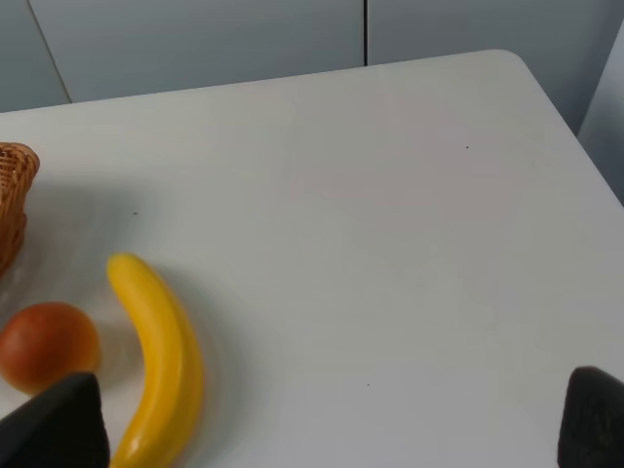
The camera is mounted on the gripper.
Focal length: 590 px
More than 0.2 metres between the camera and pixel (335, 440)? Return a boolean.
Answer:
true
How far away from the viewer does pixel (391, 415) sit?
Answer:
0.388 metres
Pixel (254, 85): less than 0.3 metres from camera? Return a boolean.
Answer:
false
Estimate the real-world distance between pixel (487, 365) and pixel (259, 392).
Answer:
0.158 metres
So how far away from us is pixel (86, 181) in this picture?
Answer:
0.563 metres
